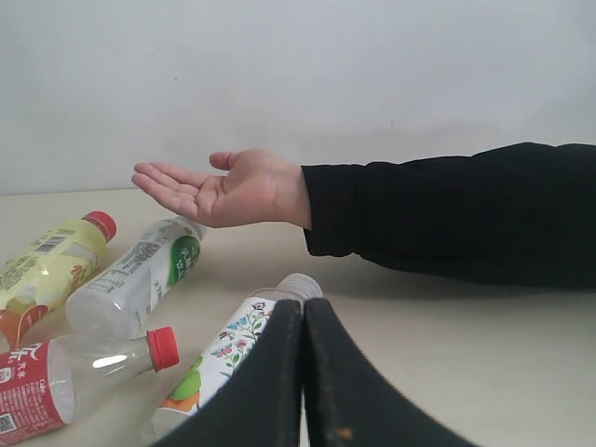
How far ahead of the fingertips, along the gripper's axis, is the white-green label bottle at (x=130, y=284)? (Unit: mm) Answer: 242
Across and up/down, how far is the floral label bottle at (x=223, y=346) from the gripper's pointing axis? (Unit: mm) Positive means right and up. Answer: (-50, -131)
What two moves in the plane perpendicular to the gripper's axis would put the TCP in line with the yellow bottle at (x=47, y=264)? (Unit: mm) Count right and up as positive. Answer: (-232, -130)
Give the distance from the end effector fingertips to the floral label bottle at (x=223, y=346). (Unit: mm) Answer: 217
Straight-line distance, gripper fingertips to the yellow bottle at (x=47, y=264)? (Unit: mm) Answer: 393
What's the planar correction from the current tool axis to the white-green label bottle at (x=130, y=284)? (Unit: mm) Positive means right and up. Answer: (-139, -125)
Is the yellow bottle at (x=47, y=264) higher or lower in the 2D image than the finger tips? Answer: higher
